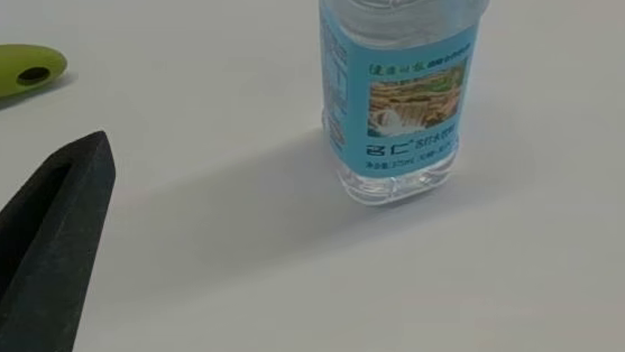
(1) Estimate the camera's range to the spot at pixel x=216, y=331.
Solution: That's 12.4 inches.
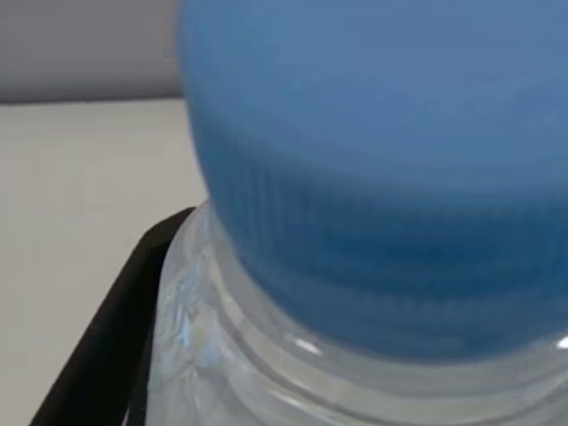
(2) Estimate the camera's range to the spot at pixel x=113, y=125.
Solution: That's 14.0 inches.
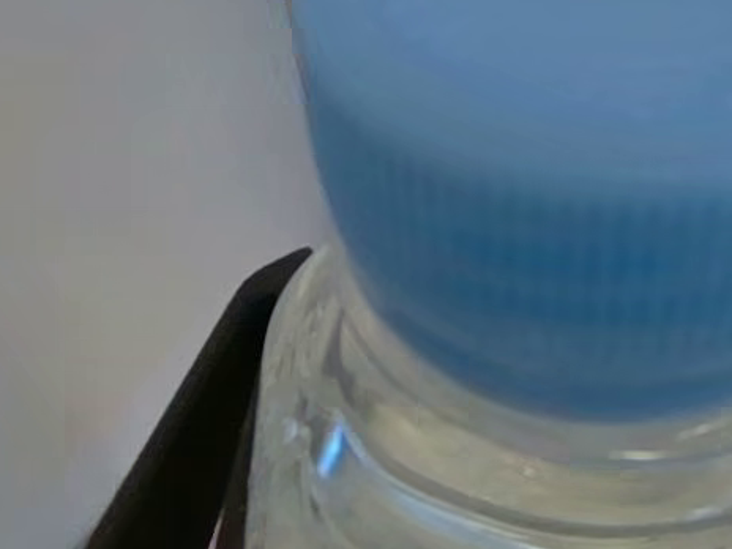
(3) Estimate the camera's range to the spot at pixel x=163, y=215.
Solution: That's 12.1 inches.
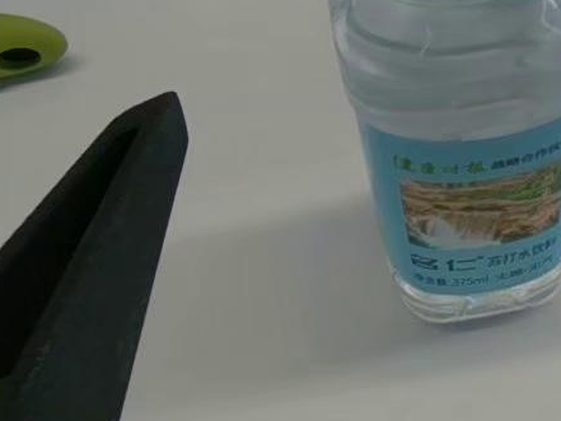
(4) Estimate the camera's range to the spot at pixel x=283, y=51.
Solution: That's 13.1 inches.
